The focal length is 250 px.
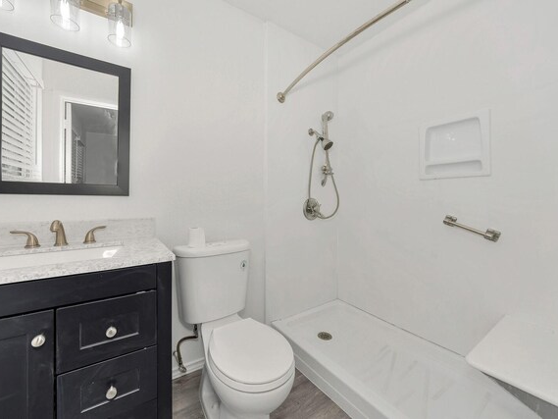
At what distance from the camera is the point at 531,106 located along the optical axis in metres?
1.33

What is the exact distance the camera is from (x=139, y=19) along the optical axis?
133cm

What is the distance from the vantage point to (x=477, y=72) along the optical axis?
1495 millimetres

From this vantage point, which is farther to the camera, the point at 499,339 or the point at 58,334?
the point at 499,339

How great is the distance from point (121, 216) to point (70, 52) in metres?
0.83

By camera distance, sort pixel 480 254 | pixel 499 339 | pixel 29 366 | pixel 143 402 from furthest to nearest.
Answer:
pixel 480 254, pixel 499 339, pixel 143 402, pixel 29 366

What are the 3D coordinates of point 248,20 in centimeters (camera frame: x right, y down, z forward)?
(-22, -133, 174)

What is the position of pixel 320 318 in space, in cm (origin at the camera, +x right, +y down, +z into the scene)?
(33, 89, 204)

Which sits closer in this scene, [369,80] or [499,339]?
[499,339]

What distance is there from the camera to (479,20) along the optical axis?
58.3 inches

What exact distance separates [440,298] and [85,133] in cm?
229

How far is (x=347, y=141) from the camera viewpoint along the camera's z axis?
86.6 inches

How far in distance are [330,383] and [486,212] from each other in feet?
4.33

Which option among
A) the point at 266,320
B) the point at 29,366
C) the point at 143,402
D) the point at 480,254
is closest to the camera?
the point at 29,366

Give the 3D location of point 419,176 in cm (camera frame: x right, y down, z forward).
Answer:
(96, -23, 176)

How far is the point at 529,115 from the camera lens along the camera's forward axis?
1.33m

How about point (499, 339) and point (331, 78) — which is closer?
point (499, 339)

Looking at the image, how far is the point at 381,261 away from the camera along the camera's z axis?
199cm

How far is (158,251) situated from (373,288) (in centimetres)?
169

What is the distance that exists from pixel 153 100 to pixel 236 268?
42.4 inches

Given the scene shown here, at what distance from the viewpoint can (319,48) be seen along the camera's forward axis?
6.91ft

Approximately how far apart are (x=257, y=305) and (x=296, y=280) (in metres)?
0.38

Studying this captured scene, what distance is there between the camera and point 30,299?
28.7 inches
